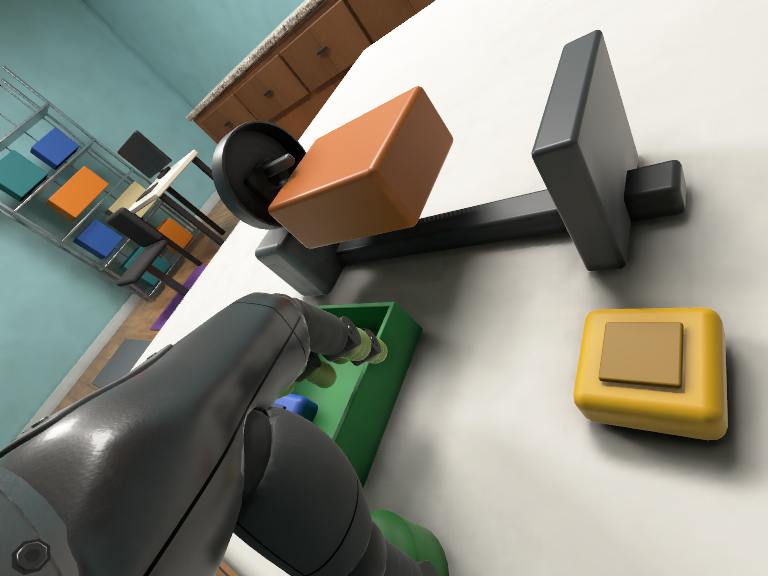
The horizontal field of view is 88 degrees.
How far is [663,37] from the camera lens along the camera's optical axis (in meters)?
0.310

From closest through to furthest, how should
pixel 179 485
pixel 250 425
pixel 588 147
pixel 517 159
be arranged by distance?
pixel 179 485, pixel 250 425, pixel 588 147, pixel 517 159

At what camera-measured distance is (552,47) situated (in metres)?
0.411

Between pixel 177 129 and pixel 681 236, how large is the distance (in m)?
5.746

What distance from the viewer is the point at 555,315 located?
0.720 ft

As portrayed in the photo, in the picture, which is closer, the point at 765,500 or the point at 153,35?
the point at 765,500

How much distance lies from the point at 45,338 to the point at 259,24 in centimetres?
366.5

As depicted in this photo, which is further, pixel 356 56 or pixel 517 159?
pixel 356 56

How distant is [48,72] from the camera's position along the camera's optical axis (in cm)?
401.3

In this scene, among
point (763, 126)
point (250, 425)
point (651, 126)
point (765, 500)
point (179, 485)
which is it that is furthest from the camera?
point (651, 126)

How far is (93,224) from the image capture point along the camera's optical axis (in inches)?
145.54

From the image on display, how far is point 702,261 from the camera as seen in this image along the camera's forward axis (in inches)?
7.44

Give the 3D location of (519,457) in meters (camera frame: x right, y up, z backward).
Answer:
(0.064, -0.080, -0.186)

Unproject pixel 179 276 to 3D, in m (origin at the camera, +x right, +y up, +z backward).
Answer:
(-2.072, 0.117, -4.000)

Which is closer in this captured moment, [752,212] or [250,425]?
[250,425]

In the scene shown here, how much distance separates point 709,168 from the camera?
21.7cm

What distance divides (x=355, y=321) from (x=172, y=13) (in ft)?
16.538

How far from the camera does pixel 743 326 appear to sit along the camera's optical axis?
16.3cm

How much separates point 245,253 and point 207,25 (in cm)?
444.3

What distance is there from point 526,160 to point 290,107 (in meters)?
3.088

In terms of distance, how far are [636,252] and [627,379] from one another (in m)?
0.090

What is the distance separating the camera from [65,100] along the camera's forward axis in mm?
4099

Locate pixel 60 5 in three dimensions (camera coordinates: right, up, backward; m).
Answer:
(-3.373, 2.946, -4.117)
